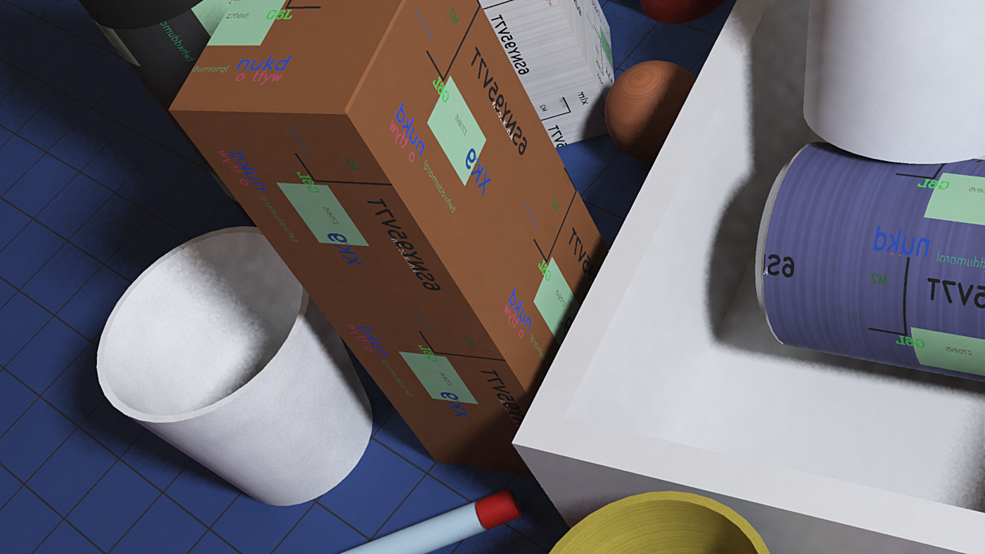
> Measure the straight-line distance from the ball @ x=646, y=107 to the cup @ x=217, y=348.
Best guess: 20.1 cm.
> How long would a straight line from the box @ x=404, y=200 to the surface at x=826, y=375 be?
I get 19.1 cm.
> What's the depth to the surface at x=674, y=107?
That's 65.9 cm.
